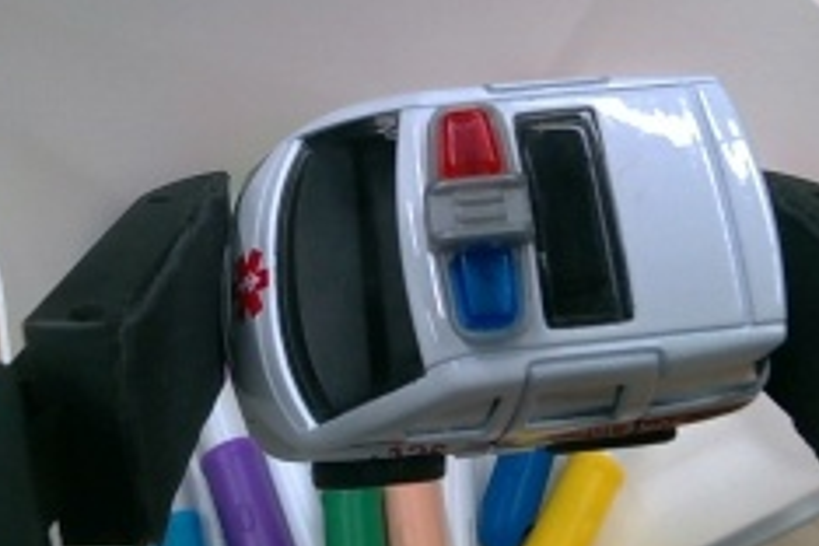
Q1. Compute the depth of the small white toy police car in camera coordinates.
A1. 0.074 m

Q2. For my lab report, what is the width of the small white toy police car?
A2. 0.040 m

Q3. Next: overall length of the small white toy police car.
A3. 0.059 m

